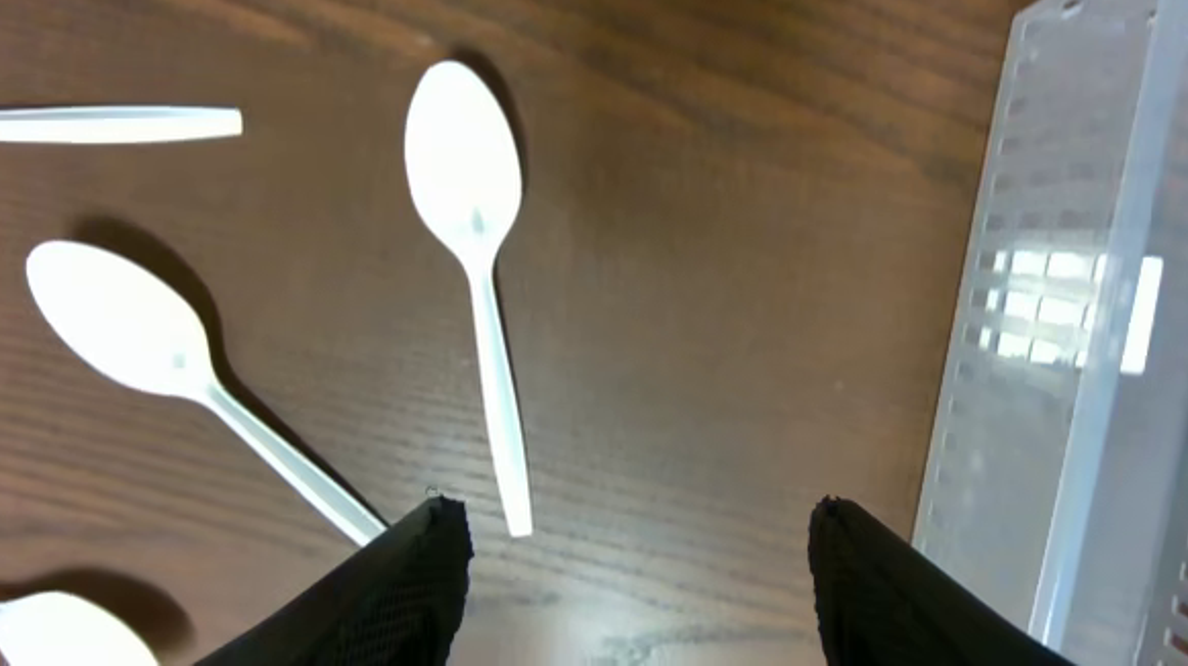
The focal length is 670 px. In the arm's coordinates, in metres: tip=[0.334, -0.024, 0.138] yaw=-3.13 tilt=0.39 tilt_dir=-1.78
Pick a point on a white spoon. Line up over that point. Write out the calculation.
White spoon: pixel (481, 238)
Spot straight below the gripper: (595, 361)
Gap right in the image ≈ -0.039 m
Gap up in the image ≈ 0.044 m
Image right, in the arm's axes = (cos(yaw), sin(yaw)) = (cos(-3.13), sin(-3.13)) = (-1.000, -0.012)
Image up, in the arm's axes = (-sin(yaw), cos(yaw)) = (0.012, -1.000)
Move = gap right × image right + gap up × image up = -0.039 × (-1.000, -0.012) + 0.044 × (0.012, -1.000) = (0.040, -0.044) m
Target = tip + move = (0.334, -0.024) + (0.040, -0.044) = (0.374, -0.068) m
Length of the move = √(0.040² + (-0.044)²) = 0.059 m
Lined up already (within 0.02 m)? 0.059 ≥ 0.02, so no
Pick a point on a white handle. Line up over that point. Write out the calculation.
White handle: pixel (107, 125)
Spot straight below the gripper: (595, 361)
Gap right in the image ≈ -0.165 m
Gap up in the image ≈ 0.081 m
Image right, in the arm's axes = (cos(yaw), sin(yaw)) = (cos(-3.13), sin(-3.13)) = (-1.000, -0.012)
Image up, in the arm's axes = (-sin(yaw), cos(yaw)) = (0.012, -1.000)
Move = gap right × image right + gap up × image up = -0.165 × (-1.000, -0.012) + 0.081 × (0.012, -1.000) = (0.166, -0.079) m
Target = tip + move = (0.334, -0.024) + (0.166, -0.079) = (0.500, -0.103) m
Length of the move = √(0.166² + (-0.079)²) = 0.184 m
Lined up already (within 0.02 m)? 0.184 ≥ 0.02, so no
